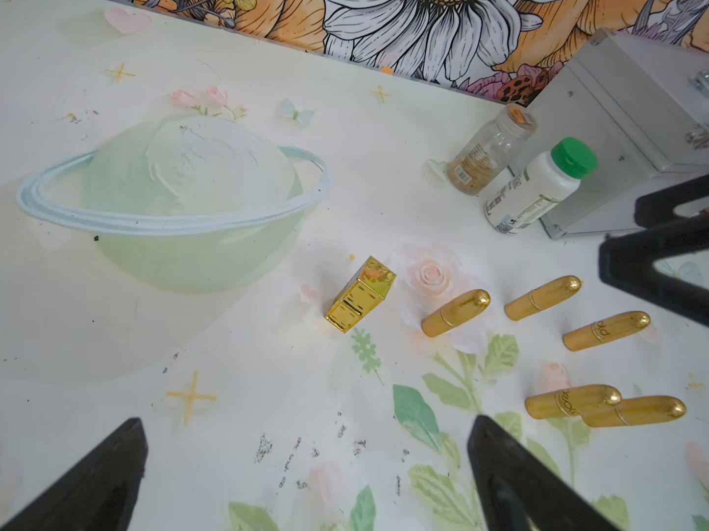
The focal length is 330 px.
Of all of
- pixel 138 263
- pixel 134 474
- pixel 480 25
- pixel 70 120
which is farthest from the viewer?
pixel 480 25

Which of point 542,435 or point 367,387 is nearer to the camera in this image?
point 367,387

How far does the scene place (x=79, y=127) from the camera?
10.78 inches

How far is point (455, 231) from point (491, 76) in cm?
34.3

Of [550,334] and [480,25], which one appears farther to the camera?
[480,25]

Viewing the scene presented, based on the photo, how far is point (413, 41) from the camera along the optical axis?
51.4 cm

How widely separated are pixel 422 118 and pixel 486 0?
17.6 centimetres

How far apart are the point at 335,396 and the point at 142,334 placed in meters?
0.151

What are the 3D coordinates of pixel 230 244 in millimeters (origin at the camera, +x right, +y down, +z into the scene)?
(-112, -17, 282)

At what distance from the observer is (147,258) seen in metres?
0.249

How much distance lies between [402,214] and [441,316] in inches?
5.04

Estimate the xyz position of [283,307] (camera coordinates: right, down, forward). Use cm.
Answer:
(-6.2, 3.3, 27.7)

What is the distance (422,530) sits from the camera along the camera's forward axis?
0.247 m

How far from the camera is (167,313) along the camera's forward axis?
0.781ft

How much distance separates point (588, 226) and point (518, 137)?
160 millimetres

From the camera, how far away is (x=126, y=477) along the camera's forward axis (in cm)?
7.9

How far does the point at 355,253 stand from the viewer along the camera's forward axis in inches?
13.10

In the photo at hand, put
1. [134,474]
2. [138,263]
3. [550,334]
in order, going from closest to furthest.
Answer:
1. [134,474]
2. [138,263]
3. [550,334]

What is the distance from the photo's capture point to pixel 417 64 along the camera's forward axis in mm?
548

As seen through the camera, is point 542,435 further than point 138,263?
Yes

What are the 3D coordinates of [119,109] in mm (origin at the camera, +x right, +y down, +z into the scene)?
(-237, -148, 299)

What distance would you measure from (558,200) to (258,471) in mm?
374

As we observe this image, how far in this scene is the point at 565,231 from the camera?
0.447 metres
